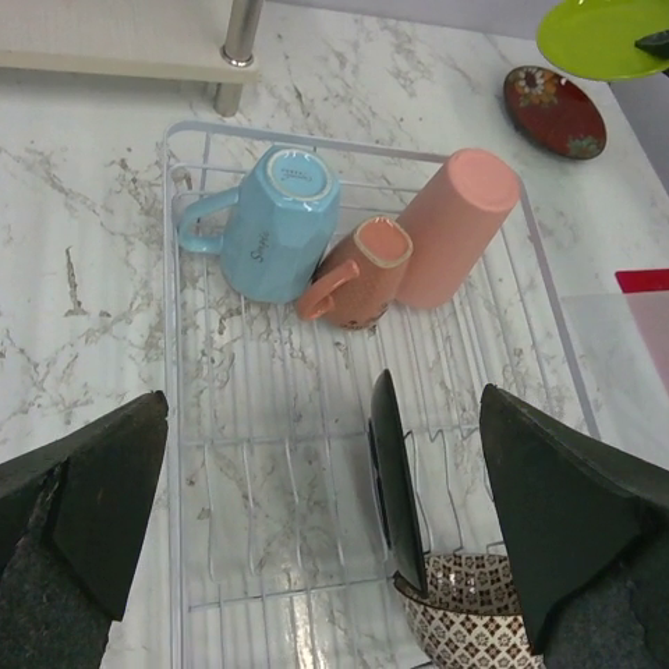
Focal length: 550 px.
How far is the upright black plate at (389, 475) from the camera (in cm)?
33.5
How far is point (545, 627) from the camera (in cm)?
10.5
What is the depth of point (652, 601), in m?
0.070
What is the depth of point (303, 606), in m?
0.389
